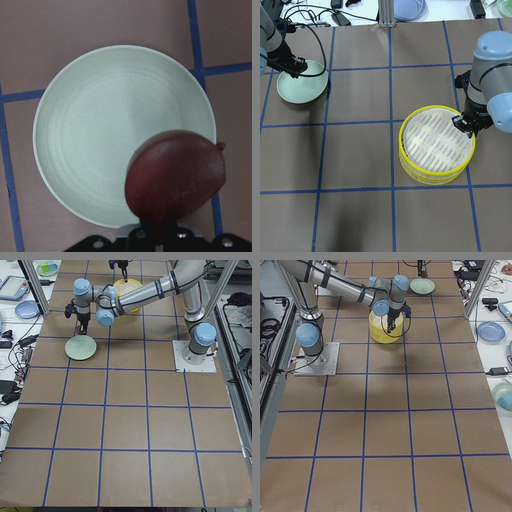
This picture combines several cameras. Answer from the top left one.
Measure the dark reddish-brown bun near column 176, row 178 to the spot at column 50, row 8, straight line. 25.7 centimetres
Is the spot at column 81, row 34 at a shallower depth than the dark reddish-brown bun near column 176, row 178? no
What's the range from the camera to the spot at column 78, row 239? 29.6 centimetres
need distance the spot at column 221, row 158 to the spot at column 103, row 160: 17.5 centimetres
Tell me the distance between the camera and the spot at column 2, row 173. 29.8 centimetres
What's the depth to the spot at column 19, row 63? 29.2 centimetres
